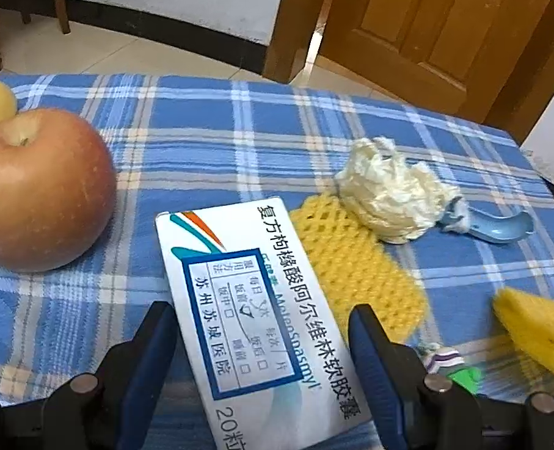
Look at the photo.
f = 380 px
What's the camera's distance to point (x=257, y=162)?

Maybe 9in.

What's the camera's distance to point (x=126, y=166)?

Maybe 8in.

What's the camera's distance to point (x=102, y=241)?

Maybe 6in.

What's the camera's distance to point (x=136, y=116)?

Maybe 9in.

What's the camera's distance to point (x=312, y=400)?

Maybe 4in.

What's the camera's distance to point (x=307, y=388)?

Maybe 4in.

